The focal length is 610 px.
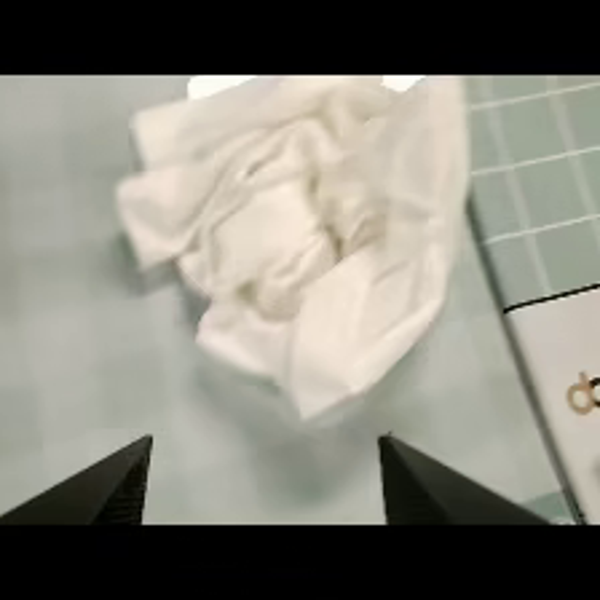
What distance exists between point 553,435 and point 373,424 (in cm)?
12.1

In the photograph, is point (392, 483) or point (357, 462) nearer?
point (392, 483)

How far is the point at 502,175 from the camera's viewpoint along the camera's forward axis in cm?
45.4

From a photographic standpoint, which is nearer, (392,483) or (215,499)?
(392,483)

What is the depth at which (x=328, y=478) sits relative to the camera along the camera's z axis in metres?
0.39

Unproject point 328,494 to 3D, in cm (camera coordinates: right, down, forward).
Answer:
(4.3, 10.2, 38.8)

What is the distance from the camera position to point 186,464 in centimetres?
38.9

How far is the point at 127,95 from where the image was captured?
45.0 centimetres

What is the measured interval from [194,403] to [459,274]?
0.679ft

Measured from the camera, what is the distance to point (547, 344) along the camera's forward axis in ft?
1.40

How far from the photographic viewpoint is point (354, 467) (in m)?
0.39

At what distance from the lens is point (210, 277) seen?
16.37 inches

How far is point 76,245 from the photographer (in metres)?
0.42

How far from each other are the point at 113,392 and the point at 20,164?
17.8 cm

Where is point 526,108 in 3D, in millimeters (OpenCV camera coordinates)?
(201, -171, 467)

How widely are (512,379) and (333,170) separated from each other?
0.19m

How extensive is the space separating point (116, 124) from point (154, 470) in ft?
0.81

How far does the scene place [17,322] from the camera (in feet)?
1.34

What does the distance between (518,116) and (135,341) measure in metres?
0.33

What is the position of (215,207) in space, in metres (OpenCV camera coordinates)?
(-0.031, -0.088, 0.428)
